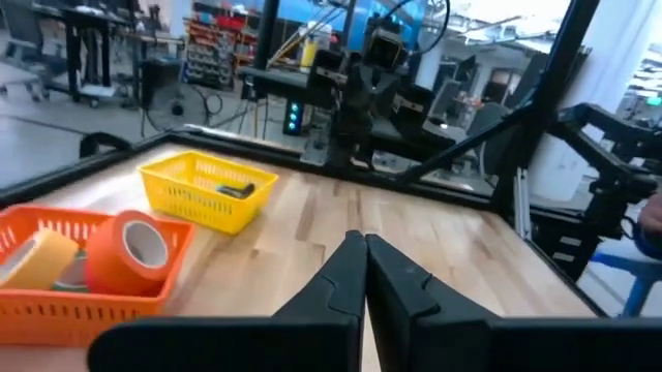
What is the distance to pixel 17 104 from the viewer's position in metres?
3.198

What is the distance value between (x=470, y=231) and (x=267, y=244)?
378 millimetres

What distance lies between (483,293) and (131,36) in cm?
469.6

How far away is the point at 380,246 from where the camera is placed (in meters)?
0.093

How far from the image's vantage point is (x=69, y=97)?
378.5 cm

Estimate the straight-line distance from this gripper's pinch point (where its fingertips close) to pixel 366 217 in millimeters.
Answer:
465

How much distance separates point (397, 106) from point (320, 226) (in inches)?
8.66

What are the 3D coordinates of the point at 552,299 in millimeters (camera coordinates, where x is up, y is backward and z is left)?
(-150, -453, -299)

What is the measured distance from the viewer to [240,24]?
146.18 inches

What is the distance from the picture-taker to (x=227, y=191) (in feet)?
1.533

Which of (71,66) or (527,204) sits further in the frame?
(71,66)

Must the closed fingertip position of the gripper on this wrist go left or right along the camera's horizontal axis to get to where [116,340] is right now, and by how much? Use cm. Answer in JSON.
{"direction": "left", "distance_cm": 3.4}

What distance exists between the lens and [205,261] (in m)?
0.372

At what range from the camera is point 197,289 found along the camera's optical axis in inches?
13.01

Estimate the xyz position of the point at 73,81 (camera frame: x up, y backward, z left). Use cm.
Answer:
(121.3, -370.2, 290.5)

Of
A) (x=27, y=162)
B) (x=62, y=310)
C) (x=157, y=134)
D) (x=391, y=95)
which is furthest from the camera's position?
(x=27, y=162)

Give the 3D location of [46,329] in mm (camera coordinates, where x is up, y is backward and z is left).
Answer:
(-97, -230, 200)

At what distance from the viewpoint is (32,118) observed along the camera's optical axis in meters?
2.957

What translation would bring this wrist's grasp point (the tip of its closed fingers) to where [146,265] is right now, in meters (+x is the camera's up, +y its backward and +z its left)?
(-0.039, -0.145, 0.154)

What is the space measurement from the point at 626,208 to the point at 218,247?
2.737 ft

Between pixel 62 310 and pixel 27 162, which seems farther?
pixel 27 162

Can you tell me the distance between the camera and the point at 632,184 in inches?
27.09

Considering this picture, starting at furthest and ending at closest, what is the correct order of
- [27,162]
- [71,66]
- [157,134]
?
[71,66] > [27,162] > [157,134]

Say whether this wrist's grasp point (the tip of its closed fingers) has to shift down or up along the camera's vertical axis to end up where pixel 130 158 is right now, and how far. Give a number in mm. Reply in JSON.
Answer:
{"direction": "up", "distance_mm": 73}

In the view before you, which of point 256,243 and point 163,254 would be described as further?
point 256,243

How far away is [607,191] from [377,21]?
2.053ft

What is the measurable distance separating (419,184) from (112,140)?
60.1 centimetres
